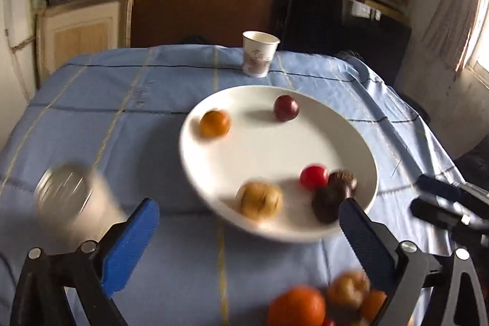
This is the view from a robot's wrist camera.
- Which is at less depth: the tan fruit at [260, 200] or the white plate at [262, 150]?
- the tan fruit
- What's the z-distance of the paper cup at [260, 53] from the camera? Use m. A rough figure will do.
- ~0.41 m
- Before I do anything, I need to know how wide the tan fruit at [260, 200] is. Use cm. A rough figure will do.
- ~4 cm
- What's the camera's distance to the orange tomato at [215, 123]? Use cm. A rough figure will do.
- ~27 cm
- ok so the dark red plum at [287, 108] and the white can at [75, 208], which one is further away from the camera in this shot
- the dark red plum
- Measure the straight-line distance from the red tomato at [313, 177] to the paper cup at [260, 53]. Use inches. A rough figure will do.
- ~11 in
